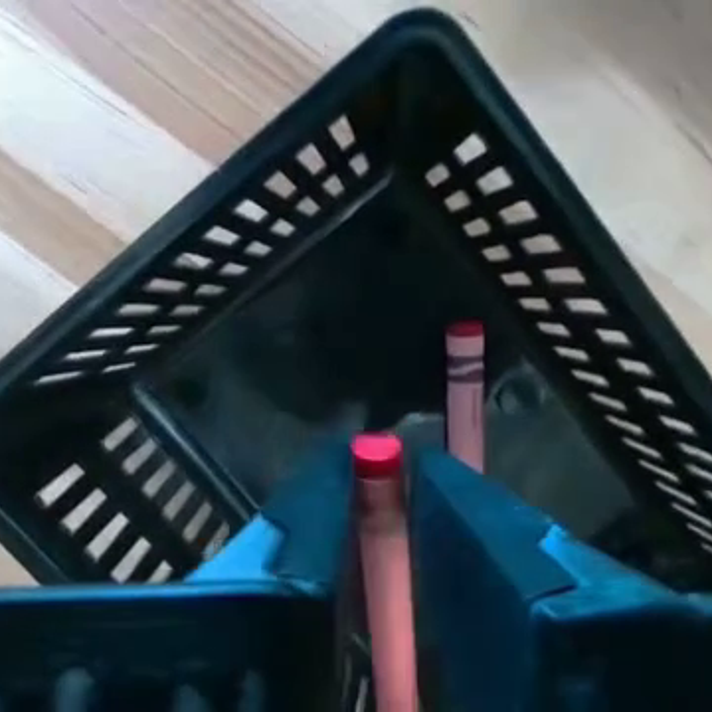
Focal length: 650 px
Hey, is the basket located at <392, 220> within 10 centimetres of your fingertips right now? Return a boolean. True
Follow the gripper's pointing line: does it get within 1.5 centimetres of the pink crayon located at <471, 445>? Return a boolean. False
Along the gripper's axis, how far is the pink crayon located at <471, 445> ahead of the jaws? Round it. Spell it out. Four centimetres
